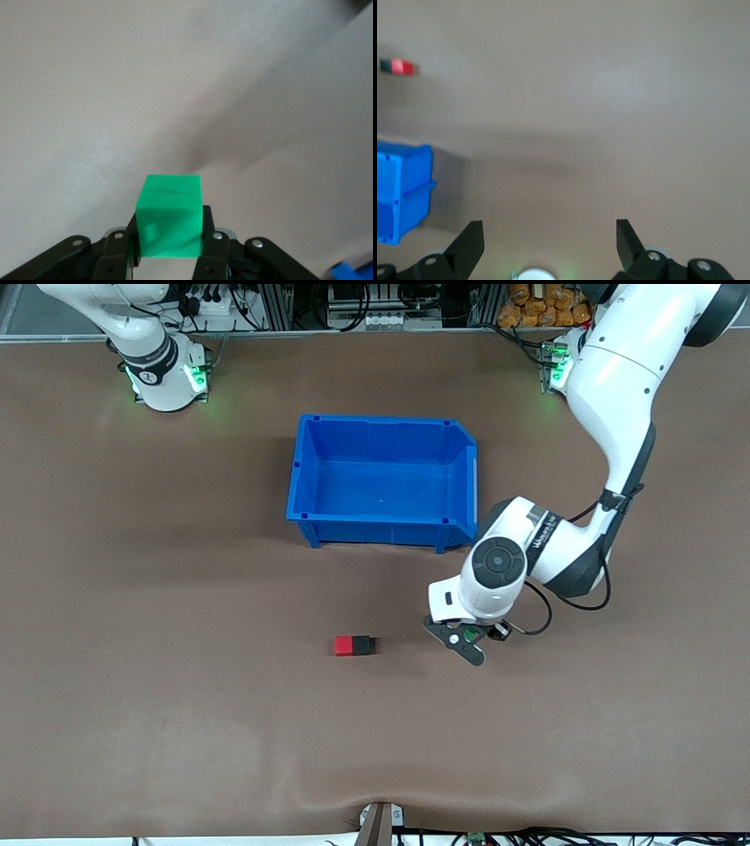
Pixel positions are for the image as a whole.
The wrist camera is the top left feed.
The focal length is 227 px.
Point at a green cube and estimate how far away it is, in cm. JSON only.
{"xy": [170, 215], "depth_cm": 11.4}
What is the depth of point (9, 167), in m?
0.229
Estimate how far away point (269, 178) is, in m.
0.215
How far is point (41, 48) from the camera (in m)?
0.200
